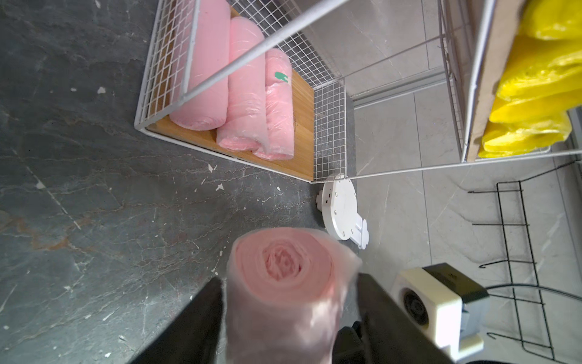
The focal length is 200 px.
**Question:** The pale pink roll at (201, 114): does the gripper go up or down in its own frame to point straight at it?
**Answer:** Go up.

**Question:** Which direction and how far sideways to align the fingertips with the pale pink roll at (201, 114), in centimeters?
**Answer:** It comes to 8 cm to the left.

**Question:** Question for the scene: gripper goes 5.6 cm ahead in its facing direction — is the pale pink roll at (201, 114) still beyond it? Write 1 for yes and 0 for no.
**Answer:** 1

